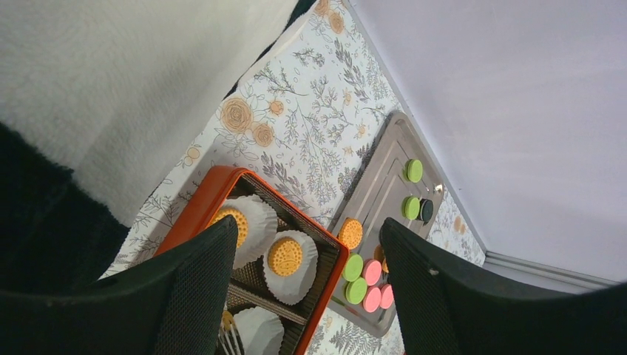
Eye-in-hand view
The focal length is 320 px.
Q: How would the fingertips need to move, in inches along the camera axes x right, y down, z forward, to reach the pleated white paper liner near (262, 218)? Give x, y, z.
A: (-2.4, 1.0, 9.0)
